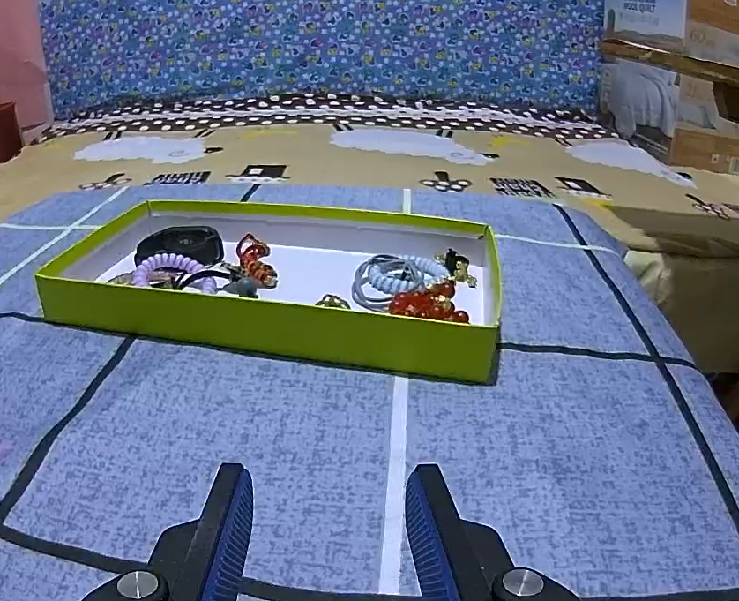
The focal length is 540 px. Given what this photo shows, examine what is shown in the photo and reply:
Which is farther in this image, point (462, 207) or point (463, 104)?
point (463, 104)

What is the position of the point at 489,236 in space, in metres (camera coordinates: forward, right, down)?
(0.377, 0.085, -0.045)

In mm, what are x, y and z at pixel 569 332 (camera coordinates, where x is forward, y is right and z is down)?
(320, 124, 18)

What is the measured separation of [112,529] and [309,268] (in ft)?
0.79

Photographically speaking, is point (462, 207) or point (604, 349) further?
point (462, 207)

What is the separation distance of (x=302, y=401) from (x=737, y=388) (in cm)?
76.8

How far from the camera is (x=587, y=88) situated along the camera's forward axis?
58.34 inches

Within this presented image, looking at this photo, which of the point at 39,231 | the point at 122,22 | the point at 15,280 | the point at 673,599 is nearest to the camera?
the point at 673,599

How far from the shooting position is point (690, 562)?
0.17m

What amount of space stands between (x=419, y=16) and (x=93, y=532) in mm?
1528

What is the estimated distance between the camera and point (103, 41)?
4.438ft

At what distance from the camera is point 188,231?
40.0 centimetres

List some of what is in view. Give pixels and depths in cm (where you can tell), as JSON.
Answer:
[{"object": "shallow green box", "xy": [259, 326], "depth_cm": 28.1}, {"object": "cardboard quilt box", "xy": [660, 14], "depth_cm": 107.8}, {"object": "purple coil bracelet", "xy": [160, 263]}]

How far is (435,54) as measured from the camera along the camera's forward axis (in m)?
1.44

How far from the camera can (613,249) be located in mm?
456

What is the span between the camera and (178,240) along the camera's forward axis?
40.3 cm

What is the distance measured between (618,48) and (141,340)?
2.105 ft

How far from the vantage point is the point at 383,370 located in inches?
11.05
